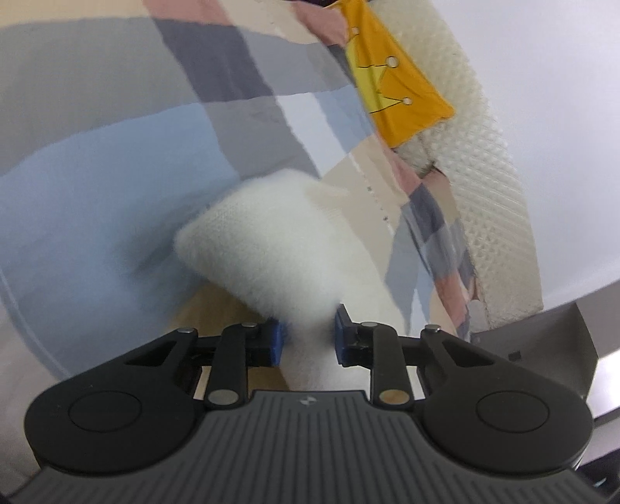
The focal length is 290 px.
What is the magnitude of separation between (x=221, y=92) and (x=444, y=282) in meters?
0.954

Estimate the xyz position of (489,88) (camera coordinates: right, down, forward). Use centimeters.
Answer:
(80.2, -69.4, 99.9)

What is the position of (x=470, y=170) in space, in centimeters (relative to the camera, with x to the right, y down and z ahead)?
(69.8, -31.6, 111.9)

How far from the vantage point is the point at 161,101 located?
9.71 inches

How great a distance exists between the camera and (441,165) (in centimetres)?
115.0

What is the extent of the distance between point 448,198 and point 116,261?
120.8cm

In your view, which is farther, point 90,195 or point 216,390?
point 90,195

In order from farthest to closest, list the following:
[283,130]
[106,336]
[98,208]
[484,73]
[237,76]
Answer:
[484,73] > [283,130] > [237,76] > [98,208] > [106,336]

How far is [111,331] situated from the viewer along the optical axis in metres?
0.153

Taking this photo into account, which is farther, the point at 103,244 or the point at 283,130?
the point at 283,130

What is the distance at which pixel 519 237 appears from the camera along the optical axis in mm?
1154

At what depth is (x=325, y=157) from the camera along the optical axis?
0.549 m

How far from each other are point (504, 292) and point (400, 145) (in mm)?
956

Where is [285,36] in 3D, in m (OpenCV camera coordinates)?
(-0.066, -0.513, 0.595)

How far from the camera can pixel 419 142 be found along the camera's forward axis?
1136 mm

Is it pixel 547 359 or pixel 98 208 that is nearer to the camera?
pixel 98 208

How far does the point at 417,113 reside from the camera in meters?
0.986

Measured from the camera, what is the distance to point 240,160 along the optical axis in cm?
33.3

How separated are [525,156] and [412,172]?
0.677 metres

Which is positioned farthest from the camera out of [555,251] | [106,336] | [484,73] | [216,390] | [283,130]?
[555,251]

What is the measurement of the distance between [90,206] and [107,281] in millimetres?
56

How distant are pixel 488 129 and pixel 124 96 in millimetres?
1293

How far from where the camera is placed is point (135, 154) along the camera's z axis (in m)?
0.210
